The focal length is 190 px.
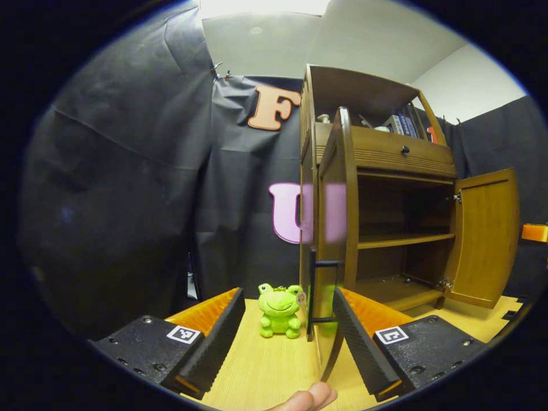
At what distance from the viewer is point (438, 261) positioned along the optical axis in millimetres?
474

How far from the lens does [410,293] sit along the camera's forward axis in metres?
0.500

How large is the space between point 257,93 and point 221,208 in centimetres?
68.3

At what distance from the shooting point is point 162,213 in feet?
1.311

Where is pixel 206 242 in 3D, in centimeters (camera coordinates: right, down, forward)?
(-24.4, 14.9, 61.8)

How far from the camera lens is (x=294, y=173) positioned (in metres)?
0.799

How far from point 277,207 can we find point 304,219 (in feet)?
0.611

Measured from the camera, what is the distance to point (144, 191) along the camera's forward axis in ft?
1.125

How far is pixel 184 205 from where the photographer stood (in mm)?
483

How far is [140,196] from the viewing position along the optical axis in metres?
0.332

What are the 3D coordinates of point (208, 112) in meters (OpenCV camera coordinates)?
(-0.271, -0.417, 0.612)

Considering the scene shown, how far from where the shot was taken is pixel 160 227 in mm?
393

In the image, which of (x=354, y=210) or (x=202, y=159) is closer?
(x=354, y=210)

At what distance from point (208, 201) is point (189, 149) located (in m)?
0.221

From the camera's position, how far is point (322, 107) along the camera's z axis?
2.650ft

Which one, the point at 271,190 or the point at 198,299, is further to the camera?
the point at 271,190

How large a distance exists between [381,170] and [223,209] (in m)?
0.556

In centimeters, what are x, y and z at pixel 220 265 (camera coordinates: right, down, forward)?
(-21.2, 26.0, 65.2)

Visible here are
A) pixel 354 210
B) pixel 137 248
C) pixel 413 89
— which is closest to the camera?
pixel 354 210

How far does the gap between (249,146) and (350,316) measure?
30.69 inches

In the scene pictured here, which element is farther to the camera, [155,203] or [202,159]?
[202,159]

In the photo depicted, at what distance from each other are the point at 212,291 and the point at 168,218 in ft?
1.315

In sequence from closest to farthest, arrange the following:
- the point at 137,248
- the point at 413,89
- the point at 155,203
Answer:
the point at 137,248 → the point at 155,203 → the point at 413,89
